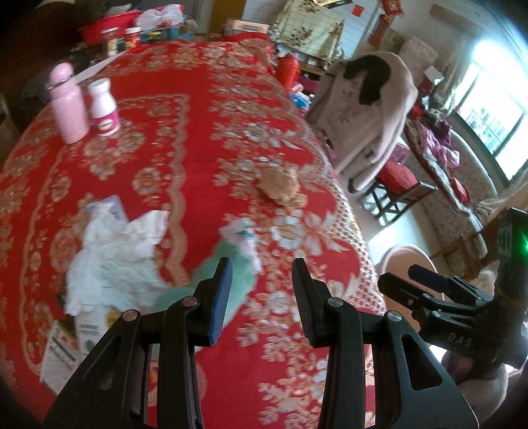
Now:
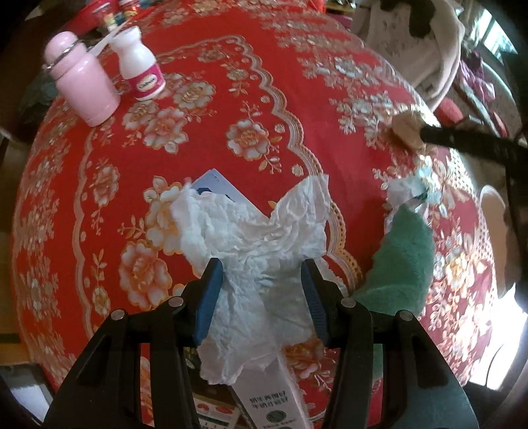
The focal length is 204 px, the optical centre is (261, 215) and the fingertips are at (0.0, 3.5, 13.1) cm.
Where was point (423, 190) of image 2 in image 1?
[243, 228]
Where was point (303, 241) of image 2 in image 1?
[141, 244]
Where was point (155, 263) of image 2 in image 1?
[72, 244]
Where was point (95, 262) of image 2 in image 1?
[40, 235]
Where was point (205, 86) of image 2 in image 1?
[140, 137]
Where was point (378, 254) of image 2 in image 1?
[195, 270]
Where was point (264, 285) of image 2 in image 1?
[109, 264]
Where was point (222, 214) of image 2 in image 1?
[106, 222]
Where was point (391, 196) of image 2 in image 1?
[222, 232]
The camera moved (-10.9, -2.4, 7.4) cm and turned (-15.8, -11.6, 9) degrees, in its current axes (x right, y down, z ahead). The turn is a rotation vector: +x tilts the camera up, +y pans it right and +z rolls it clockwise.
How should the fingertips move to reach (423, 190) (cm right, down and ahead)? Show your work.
Same point in image 1: (243, 228)
Lens distortion: too large to triangulate
Depth ≈ 12.6 cm
Right of the camera ≈ 13.2 cm
Down from the camera ≈ -2.0 cm
From the fingertips = (right, down, depth) - fingertips = (13.2, -2.0, 12.6) - (0.0, 3.5, 13.1) = (13.2, -5.5, -0.5) cm
Between the fingers? no
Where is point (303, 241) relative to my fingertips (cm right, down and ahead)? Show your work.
Same point in image 1: (141, 244)
Lens distortion: too large to triangulate
Depth ≈ 12.8 cm
Right of the camera = (x - centre x) · depth / focal length = (303 - 261) · 12.8 / 204 = 2.6 cm
Down from the camera = (y - centre y) · depth / focal length = (241 - 215) · 12.8 / 204 = 1.6 cm
From the fingertips = (right, down, depth) - fingertips = (2.6, 1.6, 12.8) - (0.0, 3.5, 13.1) = (2.6, -1.9, -0.3) cm
Between the fingers? no
